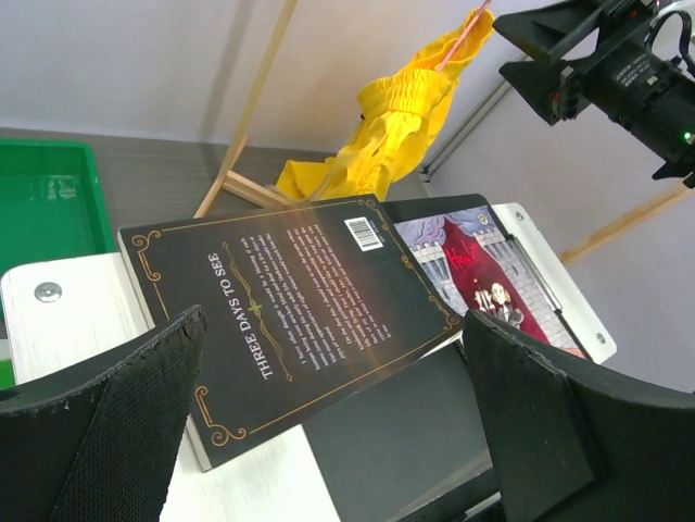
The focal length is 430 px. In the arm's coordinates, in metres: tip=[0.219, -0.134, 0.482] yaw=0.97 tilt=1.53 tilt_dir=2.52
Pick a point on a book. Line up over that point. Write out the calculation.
Book: at (294, 315)
Where the gripper would land: (253, 407)
Offset right in the image: about 0.019 m
Offset up in the image: about 0.060 m
Image right, in the arm's axes = (cos(yaw), sin(yaw)) = (cos(0.97), sin(0.97)) = (0.565, 0.825)
Image up, in the arm's axes = (-sin(yaw), cos(yaw)) = (-0.825, 0.565)
Move = offset right * image right + offset up * image up = 0.019 * (0.565, 0.825) + 0.060 * (-0.825, 0.565) = (-0.039, 0.050) m
Target = tip + move = (0.219, -0.134) + (-0.039, 0.050) = (0.180, -0.084) m
Length of the move = sqrt((-0.039)^2 + 0.050^2) = 0.063 m
Lined up before moving (within 0.02 m)? 0.063 >= 0.02, so no
